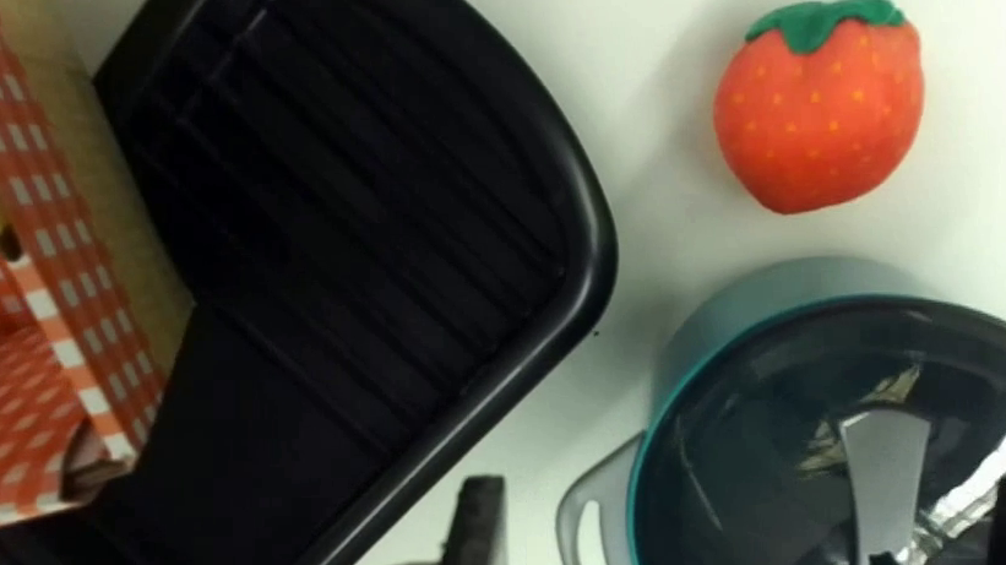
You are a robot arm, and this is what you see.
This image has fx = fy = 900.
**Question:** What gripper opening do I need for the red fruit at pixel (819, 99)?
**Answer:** 2.0 inches.

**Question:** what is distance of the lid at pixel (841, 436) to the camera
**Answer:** 8.0 inches.

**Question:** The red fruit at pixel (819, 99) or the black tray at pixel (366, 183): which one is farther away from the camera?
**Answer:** The black tray.

